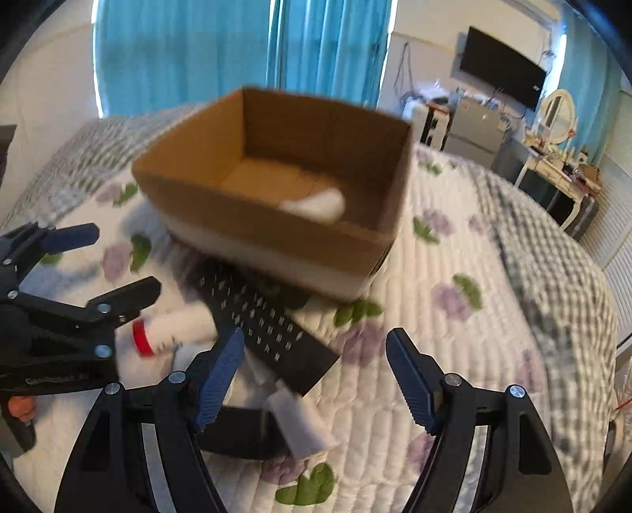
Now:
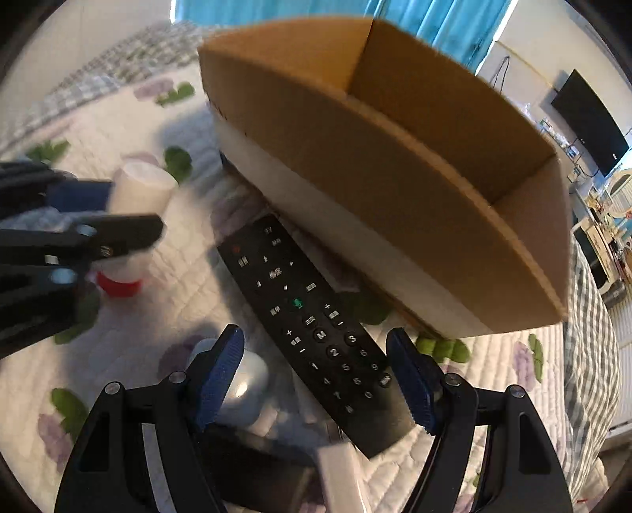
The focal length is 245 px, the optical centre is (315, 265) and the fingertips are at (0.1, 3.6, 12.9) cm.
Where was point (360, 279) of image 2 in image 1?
[280, 282]
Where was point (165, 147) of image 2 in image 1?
[130, 235]
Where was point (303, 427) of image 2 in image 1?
[256, 389]
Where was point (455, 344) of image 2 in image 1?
[367, 303]
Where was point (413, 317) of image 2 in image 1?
[327, 295]
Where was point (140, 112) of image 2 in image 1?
[105, 214]
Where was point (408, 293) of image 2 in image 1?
[315, 281]
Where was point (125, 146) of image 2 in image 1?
[103, 241]
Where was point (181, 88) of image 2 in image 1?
[127, 188]
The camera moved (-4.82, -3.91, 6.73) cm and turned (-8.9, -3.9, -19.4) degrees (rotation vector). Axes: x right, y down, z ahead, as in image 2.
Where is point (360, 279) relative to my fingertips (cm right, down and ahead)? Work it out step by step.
Match in image 1: (280, 282)
Lens distortion: small
Without the rotation = (280, 282) rotated by (8.9, 3.9, 19.4) degrees = (299, 235)
Parallax in x = 299 − 360 = -61 px
Pixels from centre = 299 − 315 = -16 px
Depth = (focal length × move right − pixels from centre × move ahead) ÷ parallax = (245 × (-4.82) − (-16) × 6.73) ÷ (-61) = (-1180.9 − (-107.68)) ÷ (-61) = -1073.22 ÷ (-61) = 17.6 cm
Right of the camera = (x − centre x) × depth ÷ focal length = (360 − 315) × 17.6 ÷ 245 = 3.2 cm
Down from the camera = (y − centre y) × depth ÷ focal length = (279 − 265) × 17.6 ÷ 245 = 1.0 cm
From the fingertips = (right, down, depth) − fingertips = (3.2, 1.0, 17.6) − (0.1, 3.6, 12.9) = (3.1, -2.6, 4.7) cm
If I closed now, would that point be between the fingertips? no
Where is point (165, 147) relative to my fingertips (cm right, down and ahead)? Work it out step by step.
Match in image 1: (130, 235)
Lens distortion: too large to triangulate
Estimated depth ≈ 15.1 cm
Right of the camera ≈ -12.0 cm
Down from the camera ≈ -9.4 cm
From the fingertips = (right, down, depth) − fingertips = (-12.0, -9.4, 15.1) − (0.1, 3.6, 12.9) = (-12.1, -13.0, 2.2) cm
If I closed now, would that point be between the fingertips? no
